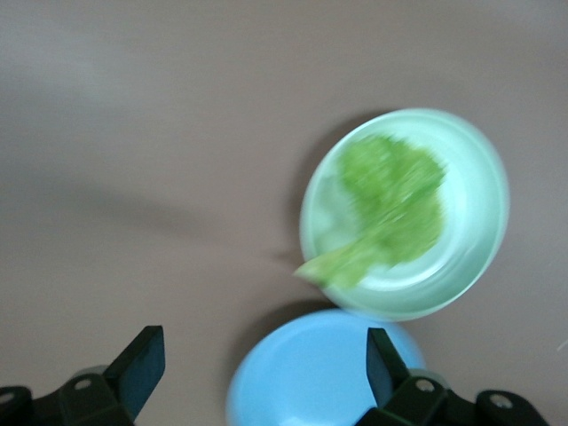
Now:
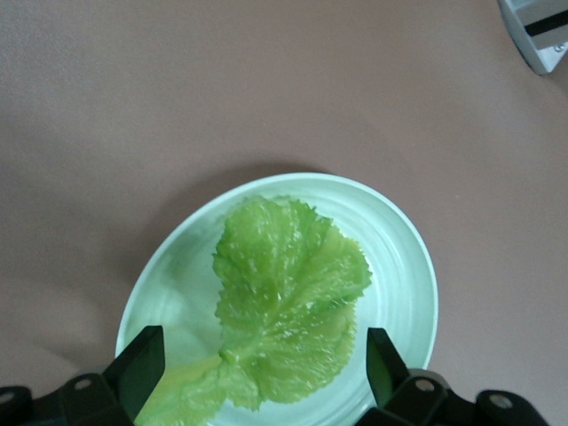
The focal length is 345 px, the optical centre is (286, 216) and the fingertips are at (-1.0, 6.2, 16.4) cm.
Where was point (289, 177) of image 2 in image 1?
[372, 121]
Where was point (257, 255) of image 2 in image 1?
[366, 174]
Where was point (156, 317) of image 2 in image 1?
[321, 225]
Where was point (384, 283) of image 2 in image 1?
[456, 172]
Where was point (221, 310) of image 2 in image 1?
[354, 213]
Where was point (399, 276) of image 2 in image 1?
[465, 164]
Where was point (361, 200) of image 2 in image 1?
[423, 121]
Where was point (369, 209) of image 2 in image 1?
[429, 126]
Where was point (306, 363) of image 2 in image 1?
[414, 234]
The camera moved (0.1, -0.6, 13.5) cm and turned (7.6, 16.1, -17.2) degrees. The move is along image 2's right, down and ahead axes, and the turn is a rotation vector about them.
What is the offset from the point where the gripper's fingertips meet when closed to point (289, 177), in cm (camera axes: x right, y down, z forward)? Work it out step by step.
Same point in image 1: (372, 121)
Lens distortion: small, but the parallax is too slight for a reliable depth
Depth by eye ≈ 17.3 cm
Right of the camera = (x - centre x) * depth / focal length = (289 - 286) * 17.3 / 345 = 0.2 cm
Down from the camera = (y - centre y) * depth / focal length = (177 - 216) * 17.3 / 345 = -2.0 cm
From the fingertips = (right, down, depth) - fingertips = (0.2, -2.0, 17.3) - (-1.0, 6.2, 16.4) = (1.2, -8.2, 0.9) cm
If I closed now, would that point be between the fingertips? no
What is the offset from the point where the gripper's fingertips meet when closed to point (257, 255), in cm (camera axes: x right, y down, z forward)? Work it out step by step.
Same point in image 1: (366, 174)
Lens distortion: small
With the camera's turn undone = (366, 174) rotated by (-7.6, -16.1, 17.2) degrees = (271, 231)
Parallax in y = 231 - 255 = -24 px
Pixels from centre = 231 - 216 = 15 px
Depth = (focal length * move down - pixels from centre * move ahead) / parallax = (345 * (-0.6) - 15 * 13.5) / (-24) = (-207 - 202.5) / (-24) = -409.5 / (-24) = 17.1 cm
Right of the camera = (x - centre x) * depth / focal length = (257 - 286) * 17.1 / 345 = -1.4 cm
Down from the camera = (y - centre y) * depth / focal length = (255 - 216) * 17.1 / 345 = 1.9 cm
From the fingertips = (right, down, depth) - fingertips = (-1.4, 1.9, 17.1) - (-1.0, 6.2, 16.4) = (-0.4, -4.3, 0.7) cm
If I closed now, would that point be between the fingertips? no
